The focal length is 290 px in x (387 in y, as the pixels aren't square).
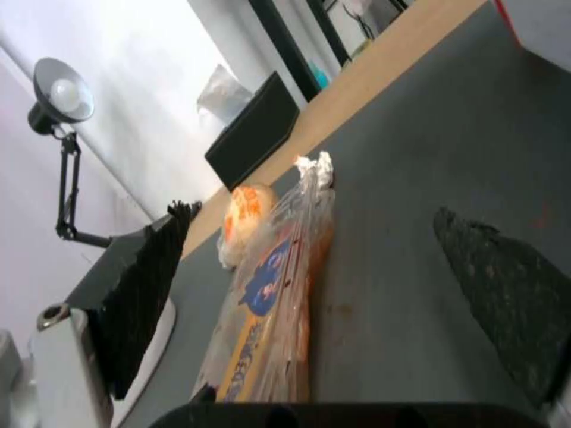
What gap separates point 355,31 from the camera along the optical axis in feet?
5.649

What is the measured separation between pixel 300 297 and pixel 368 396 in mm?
66

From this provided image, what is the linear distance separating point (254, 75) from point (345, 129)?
48.5 centimetres

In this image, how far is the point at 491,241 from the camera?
0.096m

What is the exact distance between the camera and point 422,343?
0.512 ft

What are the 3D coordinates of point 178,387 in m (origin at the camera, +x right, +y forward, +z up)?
(-0.125, 0.329, -0.148)

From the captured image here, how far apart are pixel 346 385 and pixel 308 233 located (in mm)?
98

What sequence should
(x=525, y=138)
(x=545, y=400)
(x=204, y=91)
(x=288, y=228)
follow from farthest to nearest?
(x=204, y=91) → (x=288, y=228) → (x=525, y=138) → (x=545, y=400)

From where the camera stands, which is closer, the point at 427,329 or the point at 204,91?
the point at 427,329

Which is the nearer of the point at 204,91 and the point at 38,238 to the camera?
the point at 204,91

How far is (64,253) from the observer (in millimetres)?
996

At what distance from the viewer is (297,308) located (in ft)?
0.651

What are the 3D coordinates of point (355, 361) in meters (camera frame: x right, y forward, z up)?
(0.043, 0.180, -0.068)

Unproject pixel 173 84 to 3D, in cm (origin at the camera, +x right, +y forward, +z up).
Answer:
(-30.7, 78.0, 26.6)

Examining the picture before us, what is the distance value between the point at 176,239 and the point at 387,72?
1.332 feet

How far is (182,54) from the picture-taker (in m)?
0.736

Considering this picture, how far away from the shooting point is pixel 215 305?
15.16 inches

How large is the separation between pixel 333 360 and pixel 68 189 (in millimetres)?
973

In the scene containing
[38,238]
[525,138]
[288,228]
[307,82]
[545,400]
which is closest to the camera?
[545,400]

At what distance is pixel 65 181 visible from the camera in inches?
31.27

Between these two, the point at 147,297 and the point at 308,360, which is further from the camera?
the point at 308,360

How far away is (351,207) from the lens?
283mm

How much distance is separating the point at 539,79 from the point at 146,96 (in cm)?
86.4
